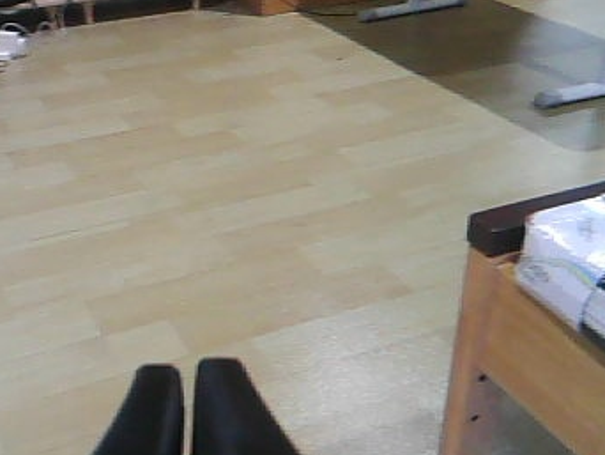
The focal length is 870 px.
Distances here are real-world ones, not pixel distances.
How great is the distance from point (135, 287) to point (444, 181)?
862 millimetres

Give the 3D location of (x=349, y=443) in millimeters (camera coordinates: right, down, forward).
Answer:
(73, 345, 1429)

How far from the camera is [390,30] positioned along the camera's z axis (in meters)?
3.299

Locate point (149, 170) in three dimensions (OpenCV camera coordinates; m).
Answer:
(-0.398, -0.147, 2.251)

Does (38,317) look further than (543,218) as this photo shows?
Yes

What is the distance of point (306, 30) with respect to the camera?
3.289 m

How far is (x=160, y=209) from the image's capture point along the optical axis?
2.069m

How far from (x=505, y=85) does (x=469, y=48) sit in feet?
1.188

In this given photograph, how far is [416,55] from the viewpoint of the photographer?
120.53 inches

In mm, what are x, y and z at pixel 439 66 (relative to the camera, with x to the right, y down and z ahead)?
(450, -535, 2974)

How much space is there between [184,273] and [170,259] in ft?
0.219

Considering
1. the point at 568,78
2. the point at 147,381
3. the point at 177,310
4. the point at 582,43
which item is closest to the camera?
the point at 147,381

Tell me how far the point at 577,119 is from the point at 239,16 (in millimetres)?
1423

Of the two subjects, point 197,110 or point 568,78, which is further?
point 568,78

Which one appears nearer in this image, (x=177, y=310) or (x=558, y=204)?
(x=558, y=204)

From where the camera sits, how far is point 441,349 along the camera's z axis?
1648 mm

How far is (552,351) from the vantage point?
109.6cm

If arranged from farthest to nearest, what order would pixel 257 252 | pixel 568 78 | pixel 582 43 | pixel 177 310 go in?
pixel 582 43 > pixel 568 78 > pixel 257 252 > pixel 177 310

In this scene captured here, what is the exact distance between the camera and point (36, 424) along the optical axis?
55.98 inches

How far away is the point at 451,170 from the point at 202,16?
155.3cm

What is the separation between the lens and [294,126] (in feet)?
8.252

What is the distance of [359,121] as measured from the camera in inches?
100.39

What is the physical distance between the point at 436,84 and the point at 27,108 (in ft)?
4.197
